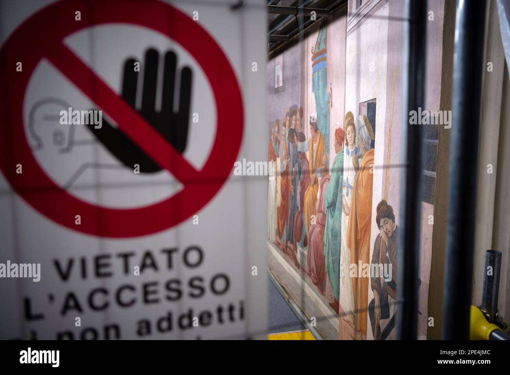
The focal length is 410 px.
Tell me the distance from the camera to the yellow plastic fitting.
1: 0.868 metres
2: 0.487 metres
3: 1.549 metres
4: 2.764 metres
1

